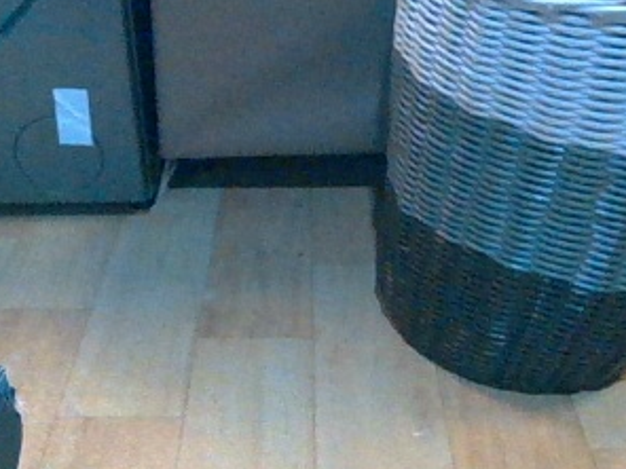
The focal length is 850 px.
Q1. Give me the depth of the surface at column 136, row 216. (Unit: cm) Reply in plain English.
A1. I'd estimate 108.8 centimeters.

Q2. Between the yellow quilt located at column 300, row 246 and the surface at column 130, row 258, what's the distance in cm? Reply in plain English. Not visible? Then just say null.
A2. null

Q3. Say how far the surface at column 588, row 98 is from the woven basket located at column 612, row 110. (Unit: cm) Reply in plain English. Not visible? Then just say null.
A3. approx 2.1 centimeters

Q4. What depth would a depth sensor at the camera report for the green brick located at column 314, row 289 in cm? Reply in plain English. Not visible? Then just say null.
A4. null

Q5. Is the surface at column 504, row 79 at a shallower depth than the surface at column 191, row 237? Write 1 for yes and 0 for no.
A5. 1

